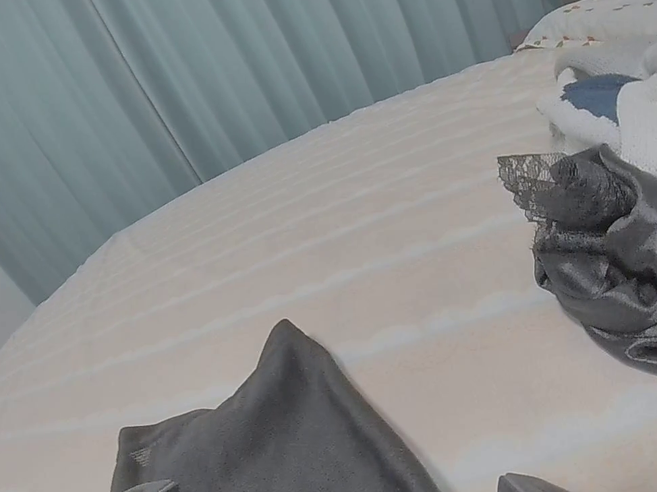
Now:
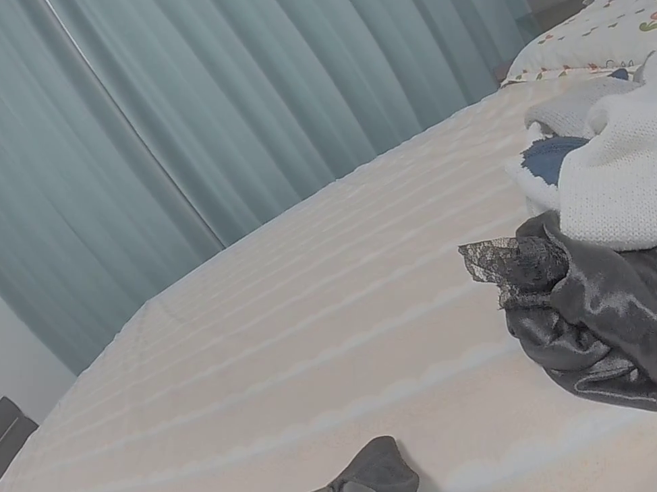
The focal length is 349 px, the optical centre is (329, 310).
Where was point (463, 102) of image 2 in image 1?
[474, 60]
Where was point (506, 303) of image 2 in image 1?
[542, 243]
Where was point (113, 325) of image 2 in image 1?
[80, 258]
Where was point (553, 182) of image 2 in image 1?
[605, 113]
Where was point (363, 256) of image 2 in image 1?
[355, 191]
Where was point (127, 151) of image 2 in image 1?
[109, 73]
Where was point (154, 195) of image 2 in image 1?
[133, 122]
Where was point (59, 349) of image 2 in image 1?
[23, 281]
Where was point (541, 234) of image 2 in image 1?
[599, 162]
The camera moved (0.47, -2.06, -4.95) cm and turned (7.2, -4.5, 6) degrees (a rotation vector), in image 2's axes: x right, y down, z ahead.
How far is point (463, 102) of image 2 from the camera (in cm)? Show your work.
Match in image 1: (474, 60)
Lens distortion: too large to triangulate
Estimated depth ~ 117.8 cm
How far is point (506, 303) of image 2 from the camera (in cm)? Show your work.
Match in image 1: (542, 243)
Lens distortion: too large to triangulate
Estimated depth ~ 19.1 cm
